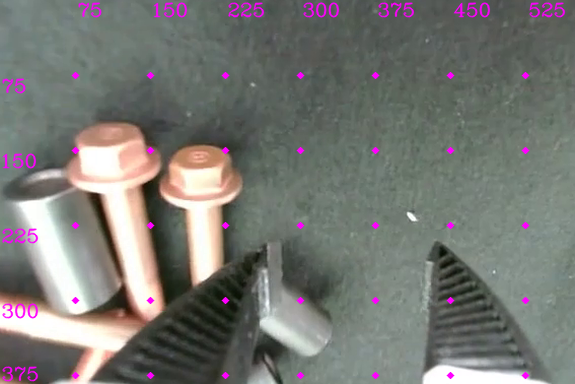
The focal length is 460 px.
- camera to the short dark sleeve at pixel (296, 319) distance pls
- Along the camera's viewing axis, the short dark sleeve at pixel (296, 319) is 6.5 inches out.
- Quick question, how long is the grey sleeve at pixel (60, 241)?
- Measured along its longest side, the grey sleeve at pixel (60, 241) is about 1.7 inches.
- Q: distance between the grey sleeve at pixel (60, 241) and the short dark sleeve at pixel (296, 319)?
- The vector from the grey sleeve at pixel (60, 241) to the short dark sleeve at pixel (296, 319) has a length of 3.2 inches.
